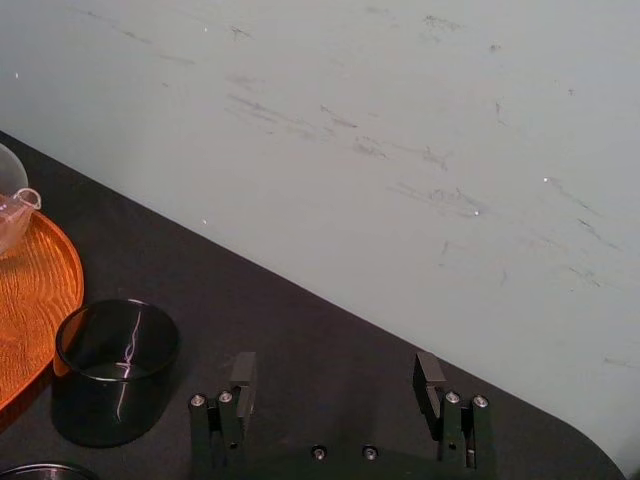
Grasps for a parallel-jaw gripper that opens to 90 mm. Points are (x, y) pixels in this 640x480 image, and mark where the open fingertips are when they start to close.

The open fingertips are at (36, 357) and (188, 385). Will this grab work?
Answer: Yes

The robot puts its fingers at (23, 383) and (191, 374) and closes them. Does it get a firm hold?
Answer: Yes

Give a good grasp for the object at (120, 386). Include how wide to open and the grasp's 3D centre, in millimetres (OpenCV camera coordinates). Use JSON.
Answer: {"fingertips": [[28, 368], [189, 373]], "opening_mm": 88, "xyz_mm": [-126, 76, 239]}

